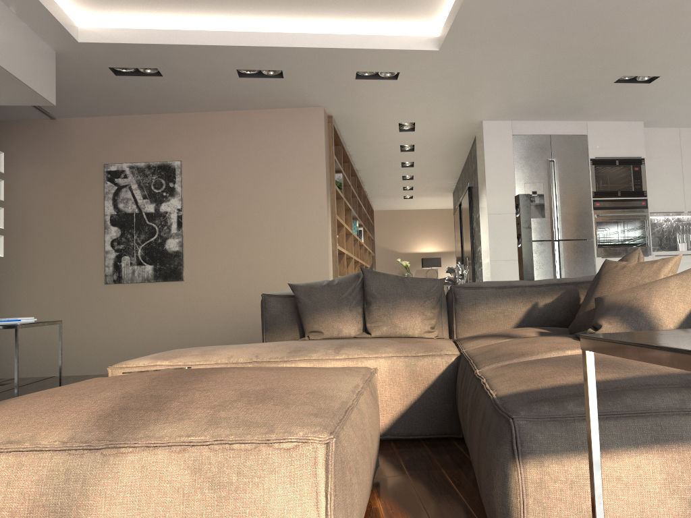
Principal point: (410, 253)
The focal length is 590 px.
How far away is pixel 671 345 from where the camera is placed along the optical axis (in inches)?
29.7

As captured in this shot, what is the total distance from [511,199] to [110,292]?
4.17m

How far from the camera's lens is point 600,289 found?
2479 mm

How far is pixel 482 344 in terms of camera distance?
2639mm

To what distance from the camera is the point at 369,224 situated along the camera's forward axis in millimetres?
11591

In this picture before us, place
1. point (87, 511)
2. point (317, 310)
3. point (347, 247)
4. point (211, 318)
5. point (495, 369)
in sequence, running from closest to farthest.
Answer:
point (87, 511) < point (495, 369) < point (317, 310) < point (211, 318) < point (347, 247)

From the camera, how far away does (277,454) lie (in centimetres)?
113

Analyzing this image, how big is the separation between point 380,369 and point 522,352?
758mm

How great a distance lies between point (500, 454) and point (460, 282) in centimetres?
280

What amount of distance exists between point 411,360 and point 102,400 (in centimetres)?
140

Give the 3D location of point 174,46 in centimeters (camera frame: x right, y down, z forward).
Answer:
(-171, -150, 430)

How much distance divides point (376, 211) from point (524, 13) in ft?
30.0

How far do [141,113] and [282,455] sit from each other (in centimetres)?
550

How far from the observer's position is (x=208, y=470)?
1.12 meters

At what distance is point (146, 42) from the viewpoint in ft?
13.9

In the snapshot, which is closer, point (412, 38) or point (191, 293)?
point (412, 38)

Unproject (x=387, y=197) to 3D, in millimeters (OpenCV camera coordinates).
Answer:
(-453, -1067, 11339)

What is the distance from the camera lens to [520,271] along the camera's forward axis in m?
3.94

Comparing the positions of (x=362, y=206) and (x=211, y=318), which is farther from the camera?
(x=362, y=206)

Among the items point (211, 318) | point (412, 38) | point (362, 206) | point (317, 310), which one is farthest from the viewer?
point (362, 206)

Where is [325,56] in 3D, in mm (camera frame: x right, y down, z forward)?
(-659, -1521, 4602)

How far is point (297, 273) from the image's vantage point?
5.70m

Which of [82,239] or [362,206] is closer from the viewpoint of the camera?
[82,239]
